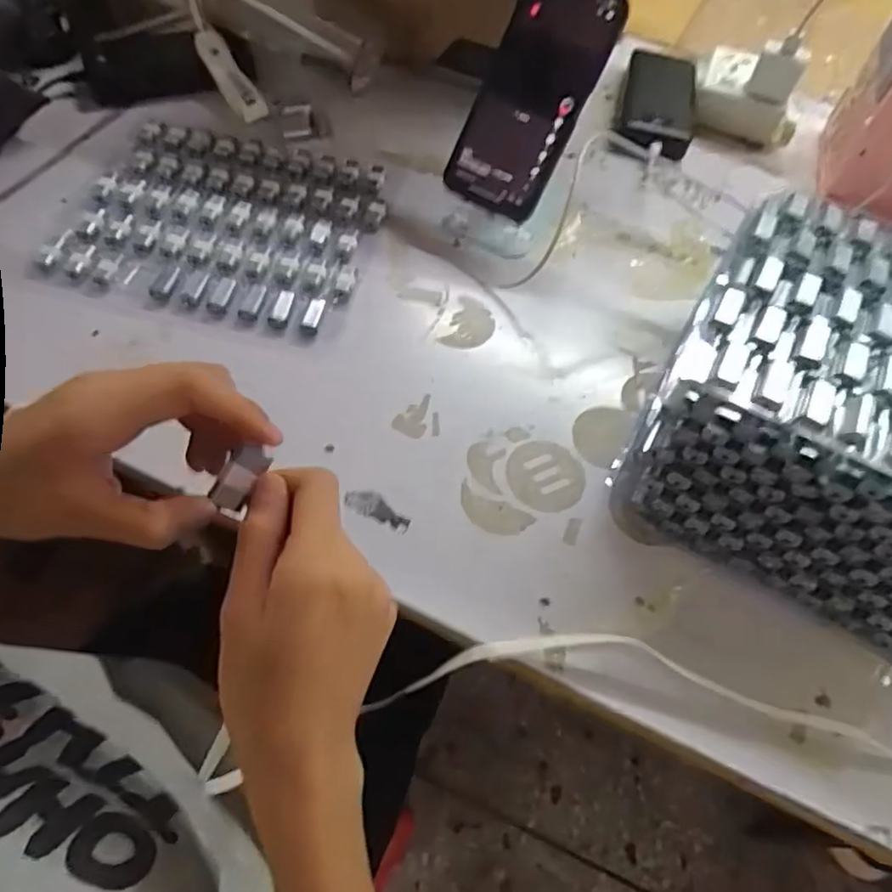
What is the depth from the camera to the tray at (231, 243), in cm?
53.9
